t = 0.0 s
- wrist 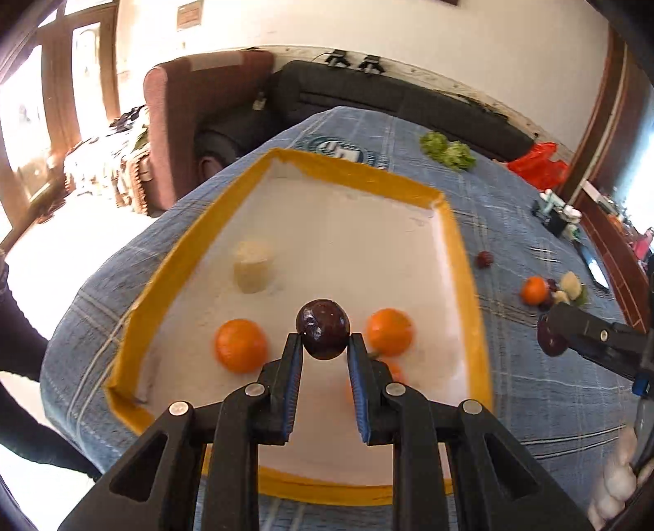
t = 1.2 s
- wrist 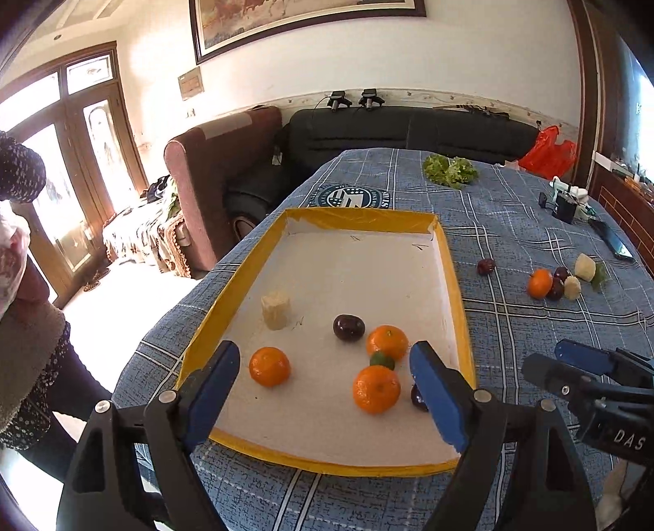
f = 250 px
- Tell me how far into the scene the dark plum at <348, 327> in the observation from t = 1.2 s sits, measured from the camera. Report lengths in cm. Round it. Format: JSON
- {"value_cm": 22}
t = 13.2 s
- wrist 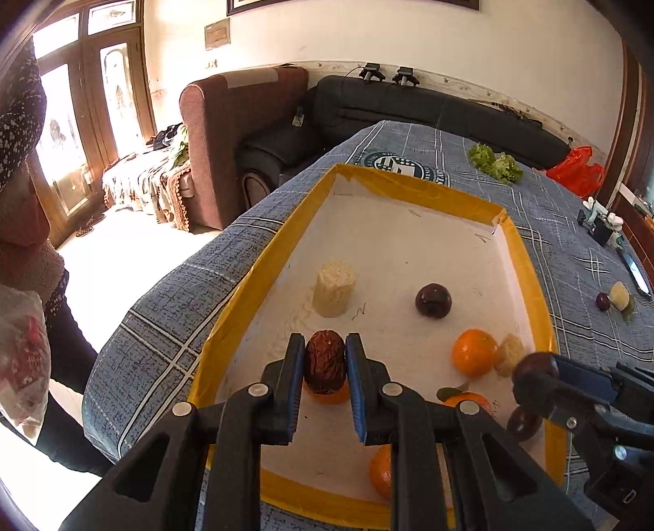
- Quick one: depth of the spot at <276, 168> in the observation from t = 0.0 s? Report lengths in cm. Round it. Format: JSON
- {"value_cm": 30}
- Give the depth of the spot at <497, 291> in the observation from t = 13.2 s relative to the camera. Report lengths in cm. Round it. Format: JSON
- {"value_cm": 21}
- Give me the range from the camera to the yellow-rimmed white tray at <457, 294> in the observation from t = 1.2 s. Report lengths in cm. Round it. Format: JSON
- {"value_cm": 21}
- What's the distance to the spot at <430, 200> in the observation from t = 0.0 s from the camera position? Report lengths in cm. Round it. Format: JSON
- {"value_cm": 30}
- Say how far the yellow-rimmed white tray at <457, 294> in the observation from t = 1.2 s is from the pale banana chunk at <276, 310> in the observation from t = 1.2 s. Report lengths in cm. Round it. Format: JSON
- {"value_cm": 17}
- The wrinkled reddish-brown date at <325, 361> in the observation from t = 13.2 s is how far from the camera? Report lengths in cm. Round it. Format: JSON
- {"value_cm": 10}
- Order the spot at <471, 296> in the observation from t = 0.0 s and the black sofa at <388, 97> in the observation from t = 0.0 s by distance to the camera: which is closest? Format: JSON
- {"value": "spot at <471, 296> in the observation from t = 0.0 s"}
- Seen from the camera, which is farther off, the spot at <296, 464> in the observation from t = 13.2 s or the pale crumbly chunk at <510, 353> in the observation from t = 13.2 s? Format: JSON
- {"value": "pale crumbly chunk at <510, 353> in the observation from t = 13.2 s"}
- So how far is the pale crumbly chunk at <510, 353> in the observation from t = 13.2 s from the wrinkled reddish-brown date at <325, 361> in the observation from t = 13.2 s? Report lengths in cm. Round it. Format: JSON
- {"value_cm": 14}
